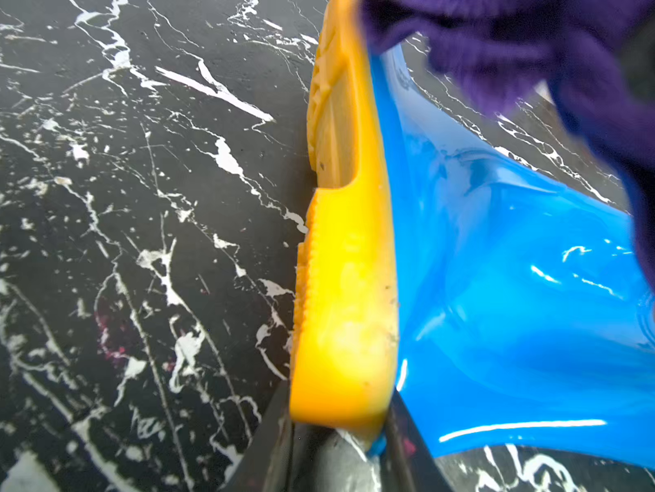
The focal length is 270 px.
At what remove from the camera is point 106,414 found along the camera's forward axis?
0.322 feet

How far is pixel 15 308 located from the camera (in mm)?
105

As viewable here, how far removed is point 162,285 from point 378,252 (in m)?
0.10

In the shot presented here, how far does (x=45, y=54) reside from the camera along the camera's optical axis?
16.2 cm

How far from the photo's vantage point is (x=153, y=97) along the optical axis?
169mm

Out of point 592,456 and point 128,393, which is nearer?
point 128,393

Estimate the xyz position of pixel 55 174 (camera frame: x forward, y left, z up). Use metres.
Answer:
(0.132, 0.126, 0.031)

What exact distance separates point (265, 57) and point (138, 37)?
3.34 inches

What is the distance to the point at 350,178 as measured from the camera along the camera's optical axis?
86 mm

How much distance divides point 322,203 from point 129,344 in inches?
3.67

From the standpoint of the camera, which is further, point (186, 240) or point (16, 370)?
point (186, 240)

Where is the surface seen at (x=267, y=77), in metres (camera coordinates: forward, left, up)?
(0.207, 0.045, 0.119)

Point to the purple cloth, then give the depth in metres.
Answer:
[634,106], 0.060 metres

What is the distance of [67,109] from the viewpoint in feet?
0.49

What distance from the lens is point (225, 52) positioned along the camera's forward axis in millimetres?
207

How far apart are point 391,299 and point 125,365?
0.10 metres

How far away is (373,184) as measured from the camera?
0.08 m
